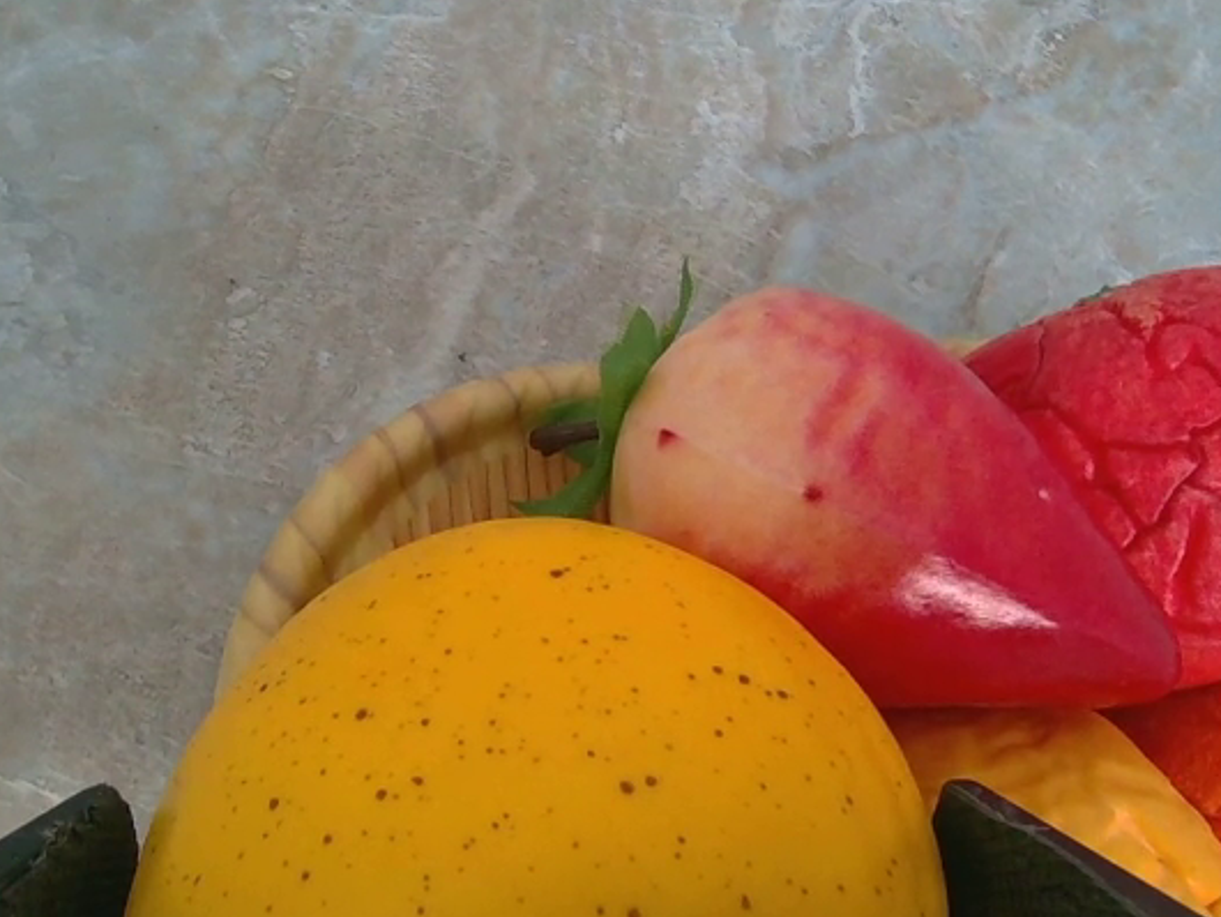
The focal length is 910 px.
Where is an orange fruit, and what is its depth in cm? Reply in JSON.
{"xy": [542, 796], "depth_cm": 6.7}
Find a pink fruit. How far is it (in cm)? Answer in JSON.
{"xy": [865, 519], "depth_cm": 9.5}
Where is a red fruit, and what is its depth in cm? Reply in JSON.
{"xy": [1164, 427], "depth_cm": 11.9}
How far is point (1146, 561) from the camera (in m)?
0.121
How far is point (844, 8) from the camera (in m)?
0.215
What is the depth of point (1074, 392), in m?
0.124
